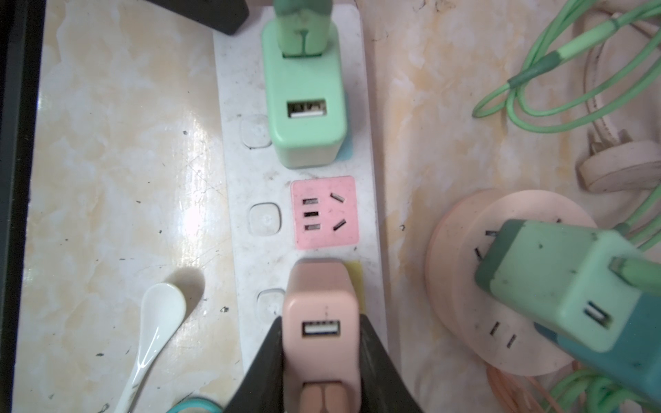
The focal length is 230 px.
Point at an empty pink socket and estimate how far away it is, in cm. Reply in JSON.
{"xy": [324, 212], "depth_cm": 12.1}
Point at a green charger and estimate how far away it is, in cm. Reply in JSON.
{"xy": [303, 107], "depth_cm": 7.6}
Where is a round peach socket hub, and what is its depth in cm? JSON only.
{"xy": [462, 286], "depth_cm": 12.8}
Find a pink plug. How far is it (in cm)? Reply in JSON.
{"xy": [319, 296], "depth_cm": 7.6}
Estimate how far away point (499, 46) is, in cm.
16.1
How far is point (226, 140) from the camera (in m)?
0.116
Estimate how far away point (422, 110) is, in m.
0.156
